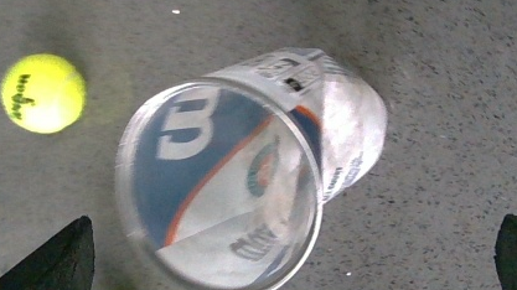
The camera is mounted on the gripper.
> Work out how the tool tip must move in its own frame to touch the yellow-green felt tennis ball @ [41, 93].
6.9 in left, 4.2 in down, 11.4 in forward.
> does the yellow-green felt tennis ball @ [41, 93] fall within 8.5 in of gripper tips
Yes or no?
No.
